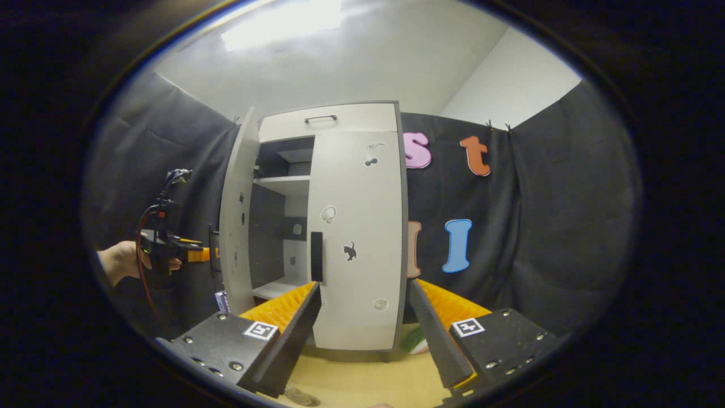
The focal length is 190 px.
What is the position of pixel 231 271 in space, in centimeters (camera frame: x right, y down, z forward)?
(-34.7, 18.8, 36.1)

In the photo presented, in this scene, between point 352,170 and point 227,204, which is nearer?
point 227,204

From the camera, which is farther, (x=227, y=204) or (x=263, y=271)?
(x=263, y=271)

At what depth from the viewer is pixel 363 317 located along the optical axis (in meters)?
0.432

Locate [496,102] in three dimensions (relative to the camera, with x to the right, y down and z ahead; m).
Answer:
(1.178, -1.059, 1.007)

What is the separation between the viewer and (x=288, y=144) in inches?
23.80

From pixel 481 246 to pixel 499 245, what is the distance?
0.124 meters

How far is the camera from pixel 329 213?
1.568ft

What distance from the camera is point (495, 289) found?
30.04 inches

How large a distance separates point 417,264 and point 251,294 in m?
0.740

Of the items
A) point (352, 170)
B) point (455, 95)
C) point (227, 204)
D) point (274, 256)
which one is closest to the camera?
point (227, 204)

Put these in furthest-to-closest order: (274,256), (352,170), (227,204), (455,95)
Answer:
(455,95) → (274,256) → (352,170) → (227,204)

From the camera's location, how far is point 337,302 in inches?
17.31

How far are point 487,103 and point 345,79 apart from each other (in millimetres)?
1581

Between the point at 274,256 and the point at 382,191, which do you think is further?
the point at 274,256

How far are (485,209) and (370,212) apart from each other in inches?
29.26

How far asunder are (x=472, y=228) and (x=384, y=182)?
25.55 inches

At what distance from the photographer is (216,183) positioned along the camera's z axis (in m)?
0.800

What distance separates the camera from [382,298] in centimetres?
44.1

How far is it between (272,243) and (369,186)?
0.506 meters

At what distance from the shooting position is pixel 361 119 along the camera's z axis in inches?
21.63

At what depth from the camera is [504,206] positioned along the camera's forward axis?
2.625ft

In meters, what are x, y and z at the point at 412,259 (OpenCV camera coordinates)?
(0.239, 0.285, 0.831)
